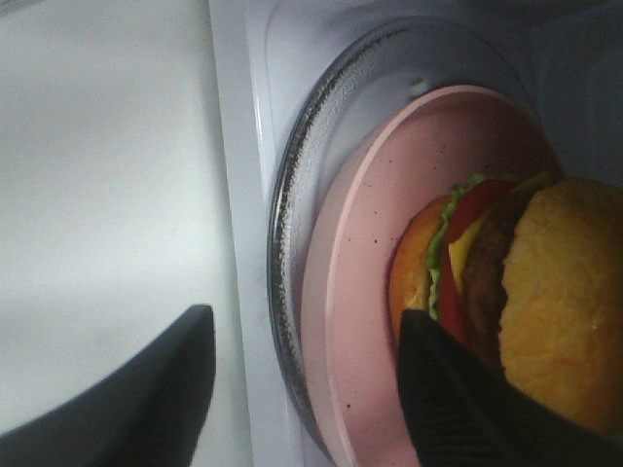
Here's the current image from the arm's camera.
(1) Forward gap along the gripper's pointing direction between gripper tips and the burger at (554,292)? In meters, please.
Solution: The remaining forward travel before the fingers are even with the burger at (554,292) is 0.034 meters.
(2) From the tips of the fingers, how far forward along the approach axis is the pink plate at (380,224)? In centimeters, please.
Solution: Only counting the approach direction, the pink plate at (380,224) is forward of the fingertip plane by 9.3 centimeters.
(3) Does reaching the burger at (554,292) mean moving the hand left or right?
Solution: With respect to the fingers, the burger at (554,292) is located on the right.
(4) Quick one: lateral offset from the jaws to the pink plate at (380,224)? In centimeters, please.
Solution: To line the gripper up with the pink plate at (380,224), it needs to move 3.1 centimeters to the right.
